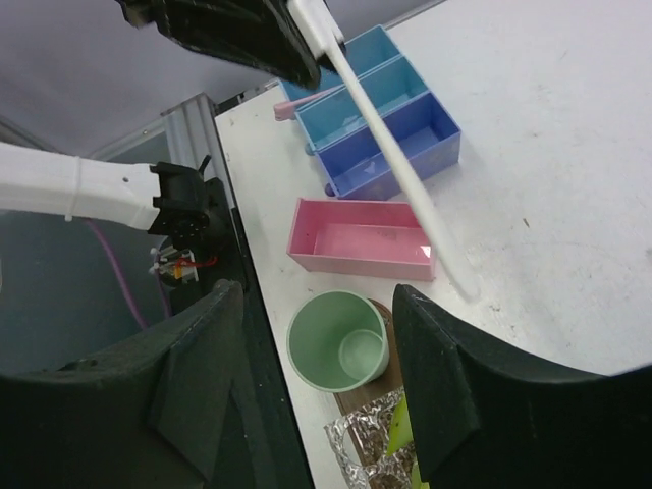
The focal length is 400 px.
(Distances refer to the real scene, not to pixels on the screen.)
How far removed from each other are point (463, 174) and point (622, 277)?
0.702ft

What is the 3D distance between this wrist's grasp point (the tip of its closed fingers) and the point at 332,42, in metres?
0.12

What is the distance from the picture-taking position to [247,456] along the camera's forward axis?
479 millimetres

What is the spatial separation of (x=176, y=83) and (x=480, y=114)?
1.632 ft

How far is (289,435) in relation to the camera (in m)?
0.47

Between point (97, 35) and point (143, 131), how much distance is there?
7.22 inches

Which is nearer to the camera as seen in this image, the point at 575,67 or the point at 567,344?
the point at 567,344

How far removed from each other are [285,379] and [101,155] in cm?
54.9

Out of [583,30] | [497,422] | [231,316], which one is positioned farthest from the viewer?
[583,30]

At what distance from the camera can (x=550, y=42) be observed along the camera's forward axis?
55.9cm

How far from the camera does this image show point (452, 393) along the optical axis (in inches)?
3.31

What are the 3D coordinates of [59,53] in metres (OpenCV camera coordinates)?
(-0.385, -0.277, 0.578)

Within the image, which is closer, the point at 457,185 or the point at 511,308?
the point at 511,308

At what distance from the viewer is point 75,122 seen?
0.68 meters

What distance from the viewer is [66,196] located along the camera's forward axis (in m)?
0.40

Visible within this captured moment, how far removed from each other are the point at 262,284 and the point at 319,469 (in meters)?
0.24

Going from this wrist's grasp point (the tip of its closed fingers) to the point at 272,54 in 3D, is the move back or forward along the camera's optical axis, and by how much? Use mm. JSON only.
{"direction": "forward", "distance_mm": 50}

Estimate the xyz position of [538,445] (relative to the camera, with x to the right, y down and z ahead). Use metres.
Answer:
(0.030, 0.029, 0.056)

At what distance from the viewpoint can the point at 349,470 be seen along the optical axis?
35.0cm

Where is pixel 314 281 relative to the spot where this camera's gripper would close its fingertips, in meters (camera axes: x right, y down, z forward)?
(-0.010, 0.033, 0.386)

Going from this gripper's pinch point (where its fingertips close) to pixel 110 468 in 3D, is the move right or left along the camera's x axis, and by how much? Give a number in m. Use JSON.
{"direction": "left", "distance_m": 0.031}

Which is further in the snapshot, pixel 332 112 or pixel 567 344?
pixel 332 112

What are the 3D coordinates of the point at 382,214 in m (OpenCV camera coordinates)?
(0.072, -0.035, 0.495)

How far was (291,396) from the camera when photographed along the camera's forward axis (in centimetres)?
49.0

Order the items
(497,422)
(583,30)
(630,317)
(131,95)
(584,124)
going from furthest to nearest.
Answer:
(131,95), (583,30), (584,124), (630,317), (497,422)

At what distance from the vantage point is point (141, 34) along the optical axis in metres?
0.59

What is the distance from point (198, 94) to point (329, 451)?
618mm
